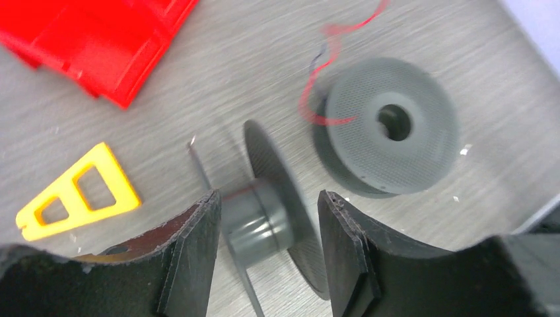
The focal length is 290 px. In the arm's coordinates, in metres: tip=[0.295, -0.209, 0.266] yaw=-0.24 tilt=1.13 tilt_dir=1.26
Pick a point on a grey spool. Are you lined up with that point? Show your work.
Grey spool: at (387, 153)
Going straight down, the gripper lands at: (254, 211)
Offset right in the picture ≈ 0.180 m
Offset up in the picture ≈ 0.083 m
Picture right, in the arm's axes = (cos(yaw), sin(yaw)) = (cos(-0.24), sin(-0.24)) = (0.971, -0.238)
Picture up, in the arm's axes = (-sin(yaw), cos(yaw)) = (0.238, 0.971)
Move = offset right * picture right + offset up * picture up = 0.180 * (0.971, -0.238) + 0.083 * (0.238, 0.971) = (0.195, 0.038) m
Target = tip + move = (0.295, -0.209) + (0.195, 0.038) = (0.490, -0.171) m
Length of the move = sqrt(0.195^2 + 0.038^2) = 0.199 m
Lined up (within 0.02 m)? 0.199 >= 0.02, so no
